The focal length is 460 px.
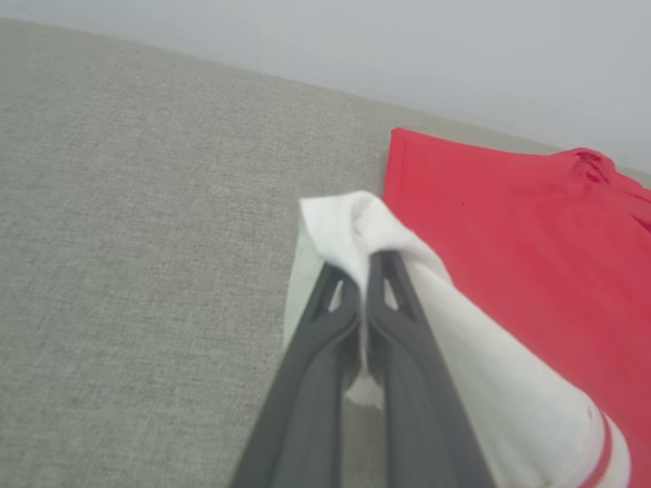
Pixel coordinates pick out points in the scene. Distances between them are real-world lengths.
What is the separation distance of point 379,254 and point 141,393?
0.14 m

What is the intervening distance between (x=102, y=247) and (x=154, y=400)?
86 millimetres

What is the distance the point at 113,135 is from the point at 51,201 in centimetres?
6.8

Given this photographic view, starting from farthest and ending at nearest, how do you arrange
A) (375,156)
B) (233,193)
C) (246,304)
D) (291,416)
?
(375,156) > (233,193) > (246,304) > (291,416)

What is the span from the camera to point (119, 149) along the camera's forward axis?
292 millimetres

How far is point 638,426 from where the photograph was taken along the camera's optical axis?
0.22 metres

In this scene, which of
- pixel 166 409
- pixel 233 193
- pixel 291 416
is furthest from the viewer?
pixel 233 193

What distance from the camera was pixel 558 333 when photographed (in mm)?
257

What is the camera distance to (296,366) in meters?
0.07

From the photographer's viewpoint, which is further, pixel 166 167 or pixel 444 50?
pixel 444 50

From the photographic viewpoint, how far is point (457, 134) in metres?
0.42

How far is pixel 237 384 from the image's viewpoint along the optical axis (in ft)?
0.67

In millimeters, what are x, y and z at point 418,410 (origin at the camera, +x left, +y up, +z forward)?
(-13, -24, 65)

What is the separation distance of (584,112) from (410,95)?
0.25 m

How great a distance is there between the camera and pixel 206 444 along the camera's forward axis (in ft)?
0.61

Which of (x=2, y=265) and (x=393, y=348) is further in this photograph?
(x=2, y=265)

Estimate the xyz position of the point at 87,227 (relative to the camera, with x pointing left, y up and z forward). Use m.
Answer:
(0.120, 0.009, 0.244)

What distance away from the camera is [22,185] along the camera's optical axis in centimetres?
25.6

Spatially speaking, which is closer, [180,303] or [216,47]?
[180,303]

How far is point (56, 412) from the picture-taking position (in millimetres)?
184

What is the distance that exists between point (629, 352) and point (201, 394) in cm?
23.9

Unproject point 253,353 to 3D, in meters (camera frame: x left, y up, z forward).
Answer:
(0.032, -0.049, 0.213)

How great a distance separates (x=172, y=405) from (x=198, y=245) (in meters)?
0.09
